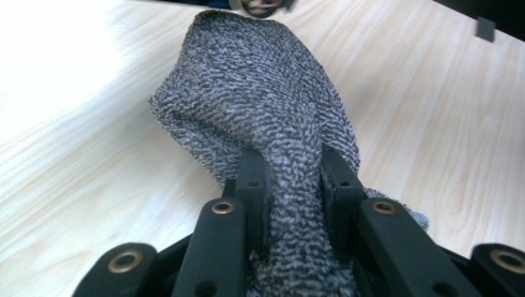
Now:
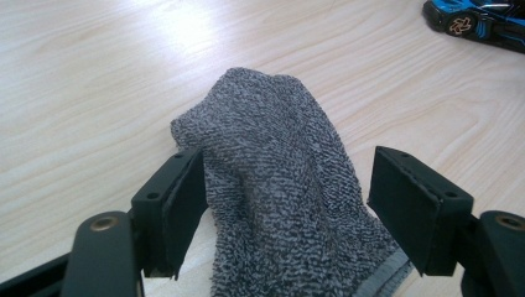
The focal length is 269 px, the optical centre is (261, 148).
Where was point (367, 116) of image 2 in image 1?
[93, 149]
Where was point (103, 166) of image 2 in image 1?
out of view
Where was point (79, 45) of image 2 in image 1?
out of view
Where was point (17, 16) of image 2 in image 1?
out of view
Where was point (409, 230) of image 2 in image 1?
on the gripper
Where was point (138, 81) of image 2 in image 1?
out of view
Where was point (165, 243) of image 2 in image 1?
on the gripper
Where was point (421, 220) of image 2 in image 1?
on the gripper
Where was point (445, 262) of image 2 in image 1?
on the gripper
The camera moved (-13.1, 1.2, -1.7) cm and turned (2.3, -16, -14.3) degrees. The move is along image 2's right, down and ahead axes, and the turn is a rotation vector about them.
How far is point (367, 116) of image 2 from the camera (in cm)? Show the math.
Match in image 1: (93, 149)
Lens distortion: small
With the camera's turn undone = (93, 149) rotated by (-2.3, 16, 14.3) degrees = (186, 131)
Parallax in x = 186 − 367 = -181 px
Pixels from centre = 186 − 261 = -75 px
Depth = (focal length × move right − pixels from centre × move ahead) / parallax = (269 × (-13.1) − (-75) × (-1.7)) / (-181) = (-3523.9 − 127.5) / (-181) = -3651.4 / (-181) = 20.2 cm
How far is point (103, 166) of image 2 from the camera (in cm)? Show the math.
Match in image 1: out of view, so can't triangulate
Depth by eye ≈ 16.9 cm
